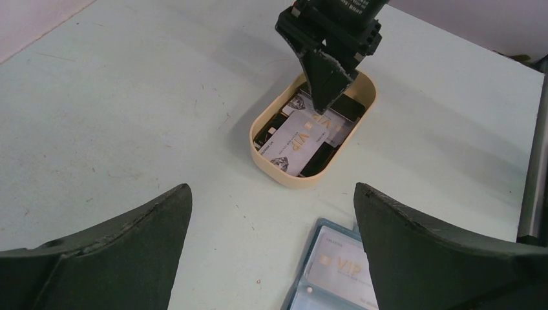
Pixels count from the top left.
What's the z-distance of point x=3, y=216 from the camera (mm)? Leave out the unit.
300

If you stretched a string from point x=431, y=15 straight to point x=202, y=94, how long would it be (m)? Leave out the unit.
0.481

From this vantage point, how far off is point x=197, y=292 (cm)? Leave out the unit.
28.5

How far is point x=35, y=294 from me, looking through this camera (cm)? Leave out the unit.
5.5

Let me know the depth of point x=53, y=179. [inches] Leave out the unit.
12.7

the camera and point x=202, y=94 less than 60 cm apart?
yes

